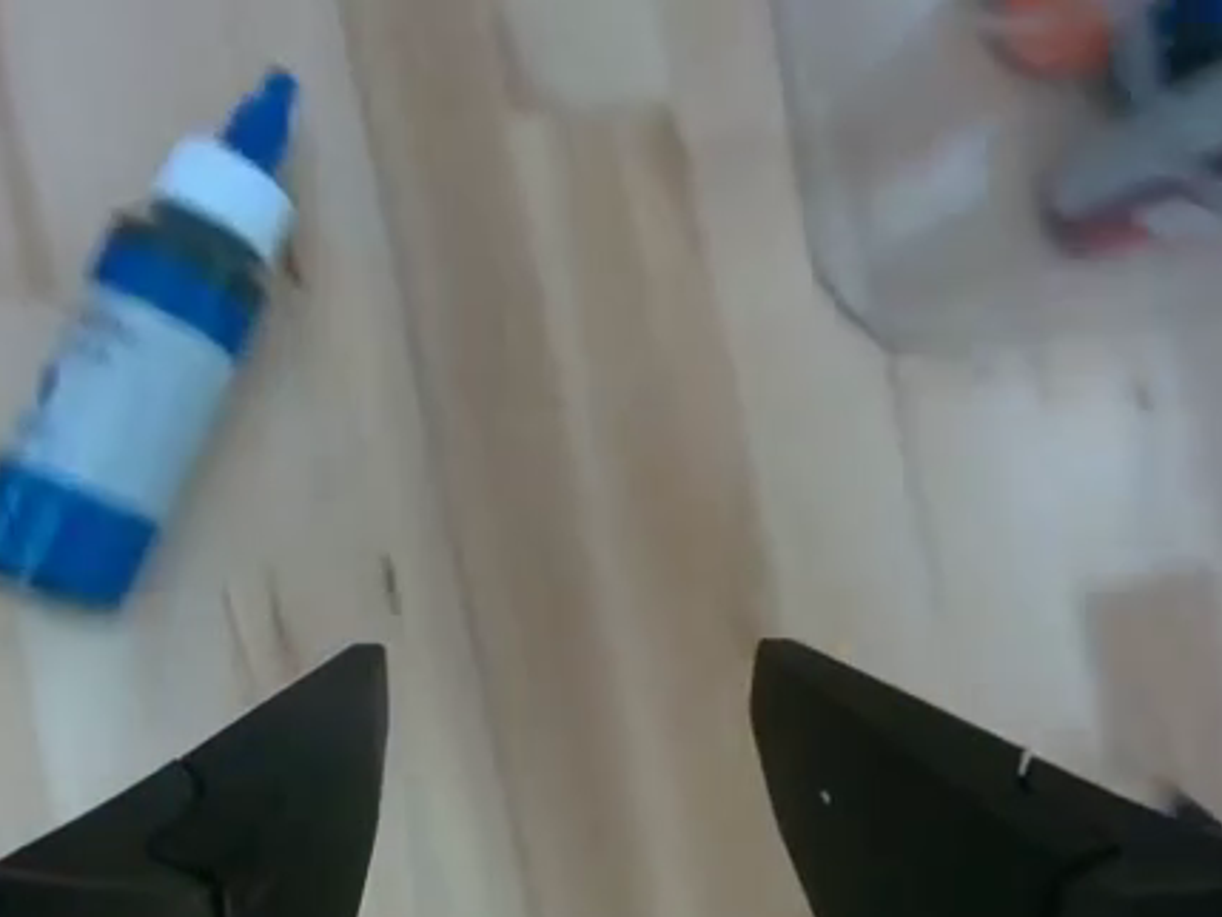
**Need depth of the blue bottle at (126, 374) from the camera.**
It's roughly 6.8 inches from the lens.

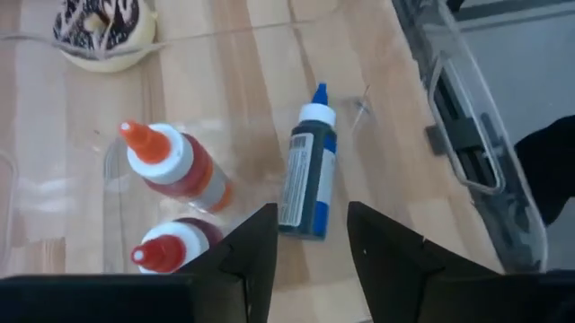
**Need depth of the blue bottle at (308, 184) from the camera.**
It's roughly 7.6 inches from the lens.

